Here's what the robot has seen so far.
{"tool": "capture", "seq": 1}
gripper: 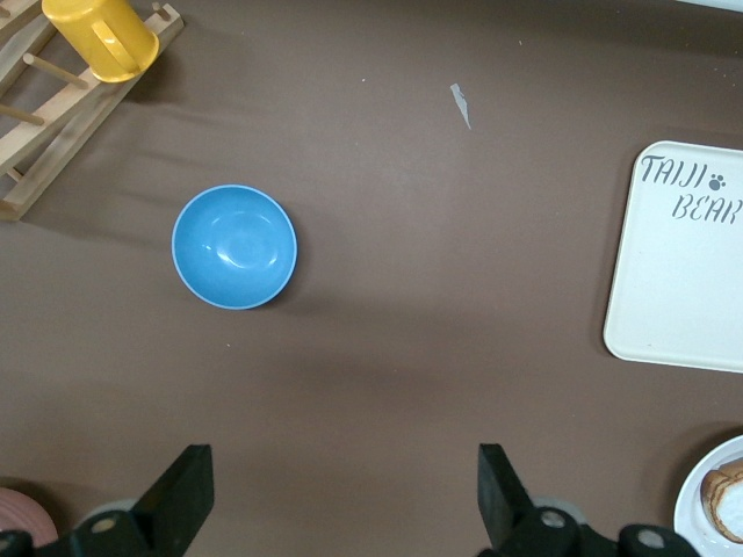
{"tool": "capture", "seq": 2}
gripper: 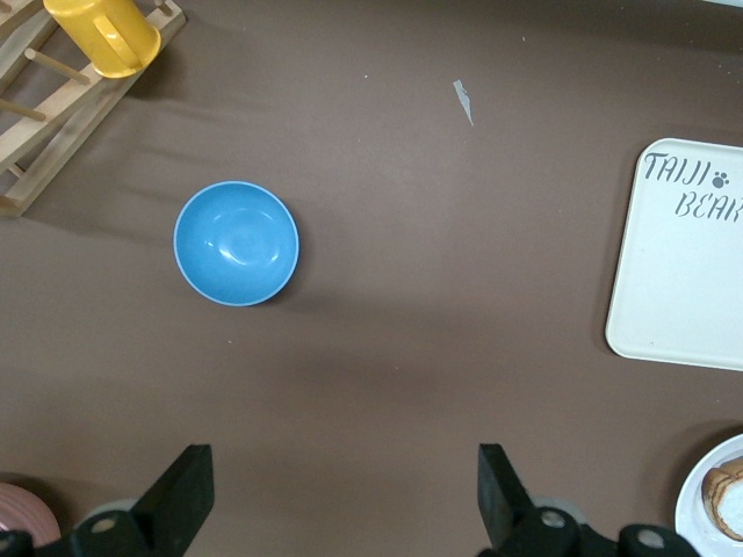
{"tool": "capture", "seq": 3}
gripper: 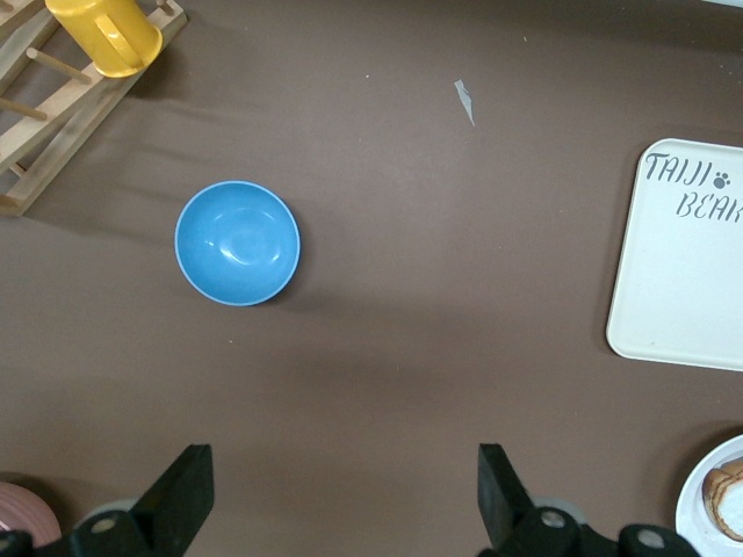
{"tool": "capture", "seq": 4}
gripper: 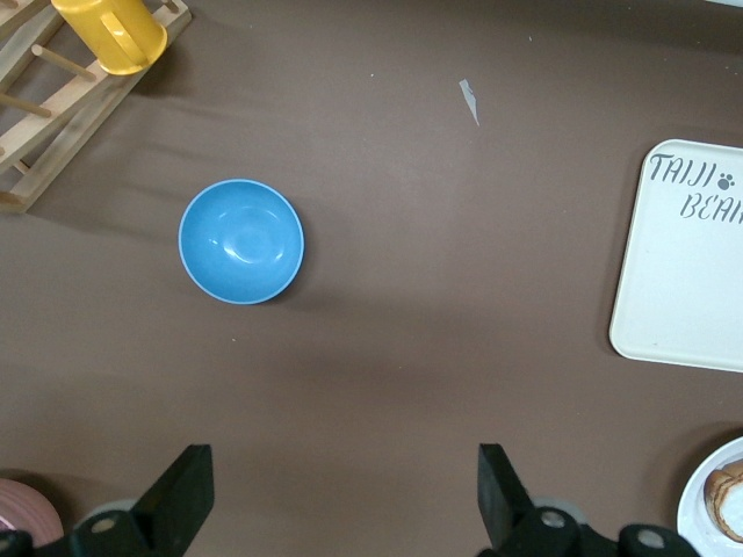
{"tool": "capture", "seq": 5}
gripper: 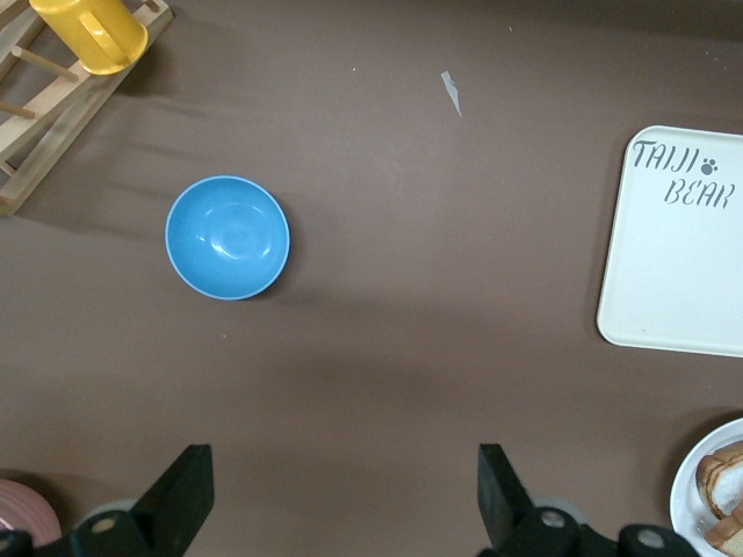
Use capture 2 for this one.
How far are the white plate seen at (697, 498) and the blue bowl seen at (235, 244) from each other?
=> 66 centimetres
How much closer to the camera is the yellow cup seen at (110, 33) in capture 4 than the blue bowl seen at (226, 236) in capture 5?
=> 12 centimetres
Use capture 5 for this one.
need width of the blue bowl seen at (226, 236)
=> 14 centimetres
